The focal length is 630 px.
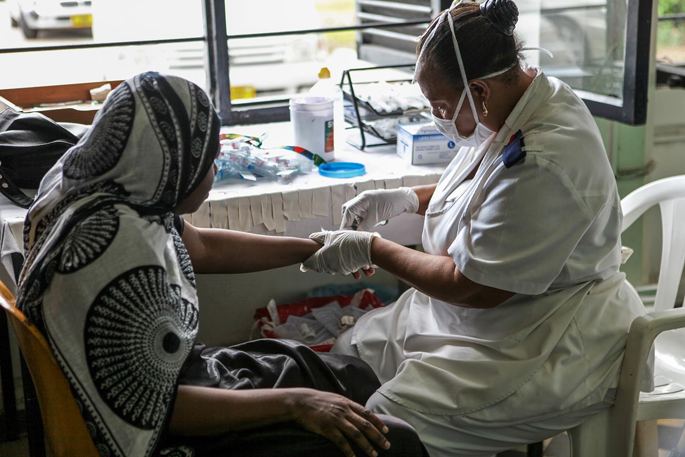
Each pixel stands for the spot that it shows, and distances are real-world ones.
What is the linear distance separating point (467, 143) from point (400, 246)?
0.30 meters

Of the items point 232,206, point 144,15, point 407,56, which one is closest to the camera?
point 232,206

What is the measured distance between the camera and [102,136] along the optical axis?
101cm

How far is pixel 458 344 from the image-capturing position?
4.76ft

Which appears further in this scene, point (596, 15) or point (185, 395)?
point (596, 15)

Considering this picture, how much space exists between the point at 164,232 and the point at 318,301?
1.10 m

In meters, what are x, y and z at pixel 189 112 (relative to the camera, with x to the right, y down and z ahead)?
(-0.26, -0.20, 1.06)

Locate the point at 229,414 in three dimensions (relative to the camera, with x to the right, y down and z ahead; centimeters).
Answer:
(-19, 32, 107)

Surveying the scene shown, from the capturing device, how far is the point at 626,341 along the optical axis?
138 cm

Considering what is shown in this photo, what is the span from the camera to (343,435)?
3.61 feet

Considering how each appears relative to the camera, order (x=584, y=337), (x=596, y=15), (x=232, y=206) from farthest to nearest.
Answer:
(x=596, y=15) > (x=232, y=206) > (x=584, y=337)

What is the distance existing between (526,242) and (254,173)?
0.92 metres

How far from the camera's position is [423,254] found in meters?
1.48

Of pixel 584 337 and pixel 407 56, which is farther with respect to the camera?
pixel 407 56

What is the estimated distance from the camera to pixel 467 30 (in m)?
1.33

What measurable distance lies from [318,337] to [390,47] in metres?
2.82

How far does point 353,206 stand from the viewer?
1733mm

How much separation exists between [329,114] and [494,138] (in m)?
0.69

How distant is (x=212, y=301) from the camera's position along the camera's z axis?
7.04 feet

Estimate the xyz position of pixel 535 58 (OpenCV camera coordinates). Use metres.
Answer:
(0.87, -0.77, 2.84)

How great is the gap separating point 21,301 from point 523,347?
39.4 inches

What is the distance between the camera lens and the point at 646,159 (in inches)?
116

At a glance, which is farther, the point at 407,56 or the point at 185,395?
the point at 407,56
